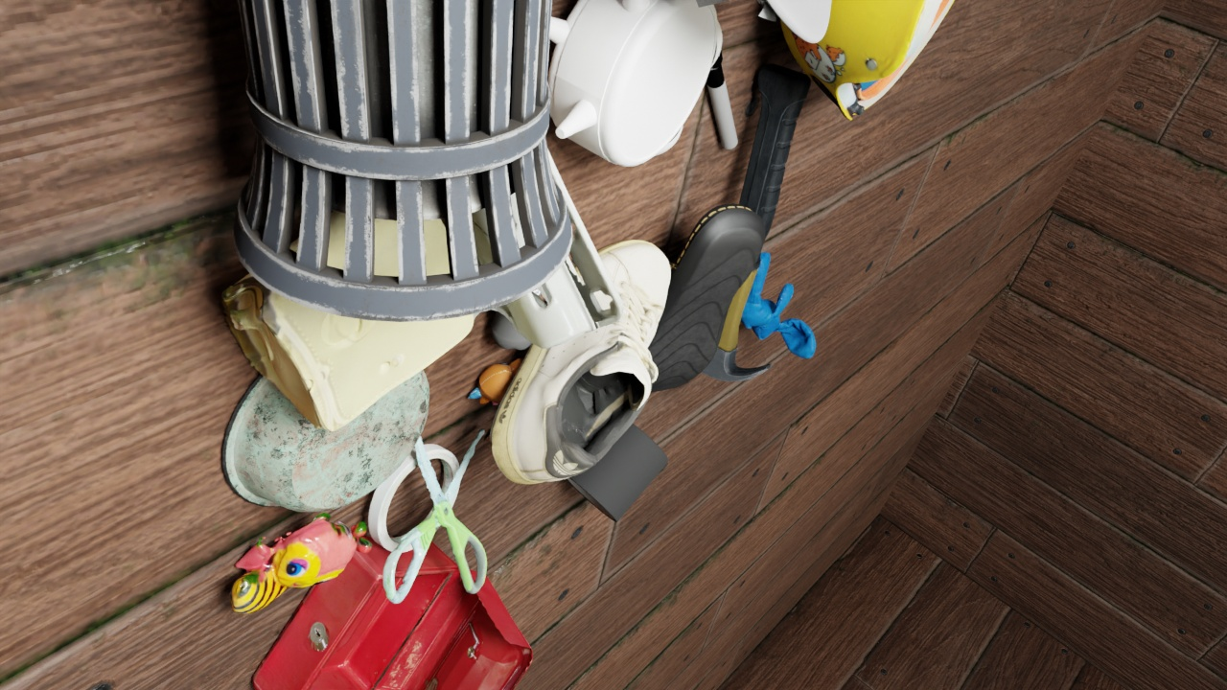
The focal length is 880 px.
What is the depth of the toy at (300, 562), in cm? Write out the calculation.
Edge pixels: (230, 592), (368, 529)
True size across the view ≈ 10.9 cm
Size in pixels = sqrt((368 - 230)^2 + (592 - 529)^2) = 152 px
Distance from the camera = focal length * true size / size in pixels = 880 * 10.9 / 152 = 63.1 cm
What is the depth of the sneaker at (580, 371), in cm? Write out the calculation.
Edge pixels: (658, 248), (517, 483)
True size across the view ≈ 21.8 cm
Size in pixels = sqrt((658 - 517)^2 + (483 - 248)^2) = 274 px
Distance from the camera = focal length * true size / size in pixels = 880 * 21.8 / 274 = 70.0 cm
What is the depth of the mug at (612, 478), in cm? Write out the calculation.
Edge pixels: (590, 503), (653, 440)
True size across the view ≈ 9.8 cm
Size in pixels = sqrt((653 - 590)^2 + (503 - 440)^2) = 89 px
Distance from the camera = focal length * true size / size in pixels = 880 * 9.8 / 89 = 96.9 cm
